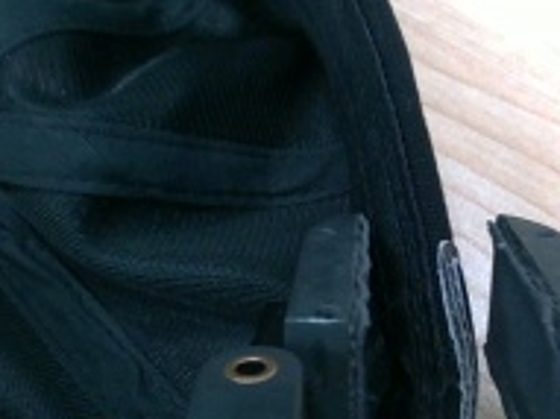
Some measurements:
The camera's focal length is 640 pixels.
Operator: Point (115, 4) is further than point (71, 250) by how much?
Robot: 0.040 meters
Operator: Point (291, 221) is further than point (315, 314) by how much?
Robot: 0.066 meters
Operator: Point (186, 86) is further than point (148, 276) by how much?
Robot: 0.025 meters
Operator: depth of point (218, 65)
Robot: 0.161 meters
Operator: Tell me how far it is between point (218, 65) and point (71, 250).
Robot: 0.057 meters
Operator: how far point (186, 86) from point (115, 4)
Robot: 0.037 meters
Operator: How far from point (148, 276) is point (315, 314)?
Robot: 0.064 meters
